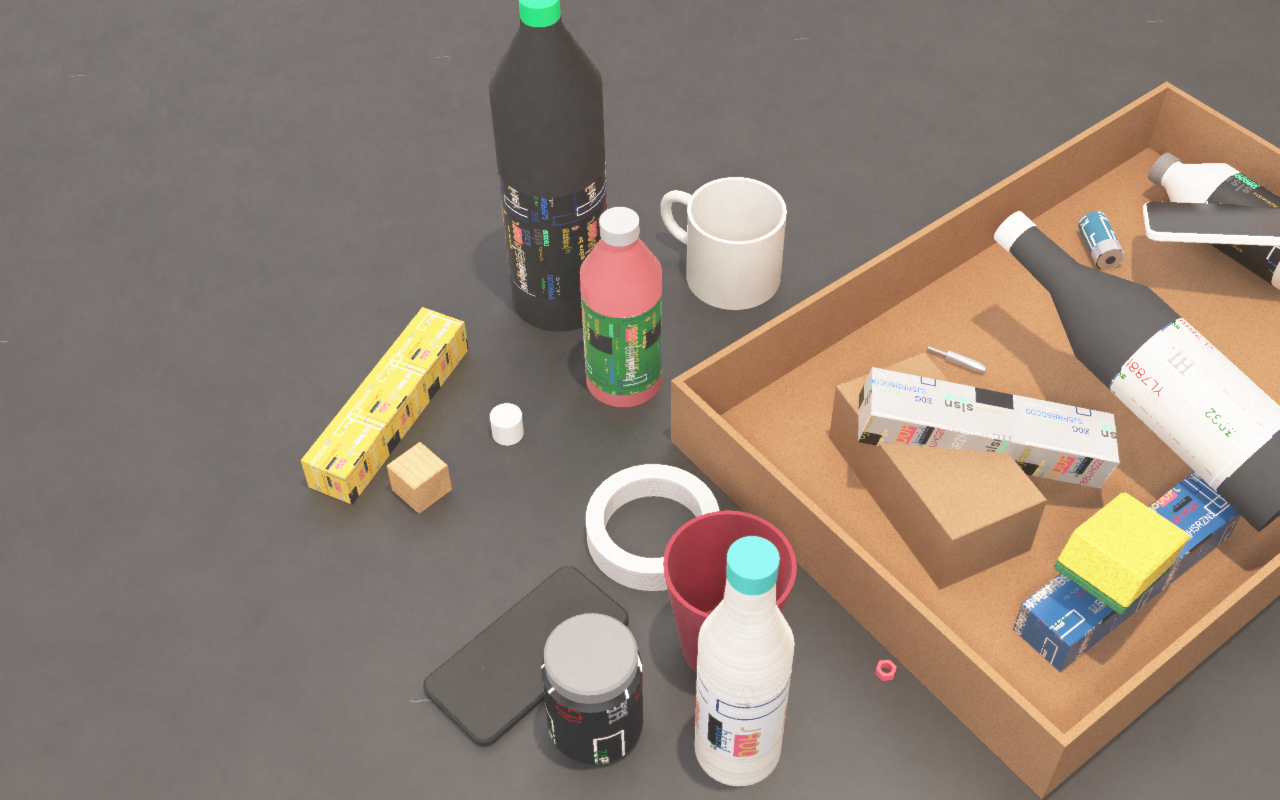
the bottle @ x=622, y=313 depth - 113.5cm
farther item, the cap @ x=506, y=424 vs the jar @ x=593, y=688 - The cap
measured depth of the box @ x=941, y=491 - 107.4cm
